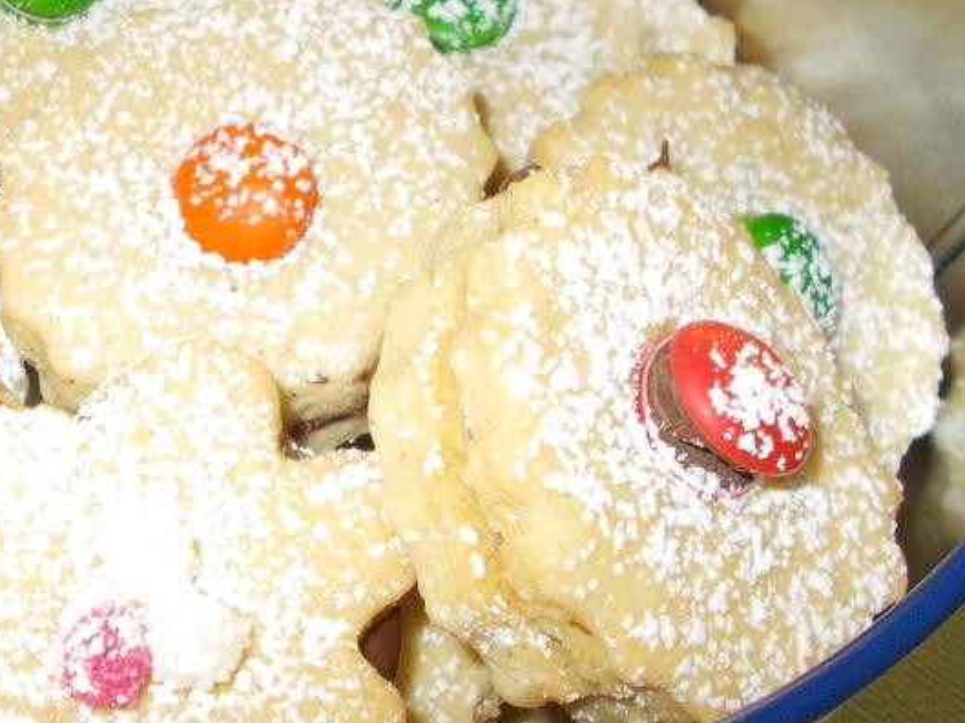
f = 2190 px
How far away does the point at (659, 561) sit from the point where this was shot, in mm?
about 190 mm
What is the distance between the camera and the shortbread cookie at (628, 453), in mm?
about 192 mm
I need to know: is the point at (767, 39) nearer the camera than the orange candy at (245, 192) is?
no
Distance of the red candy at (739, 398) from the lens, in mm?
about 188 mm
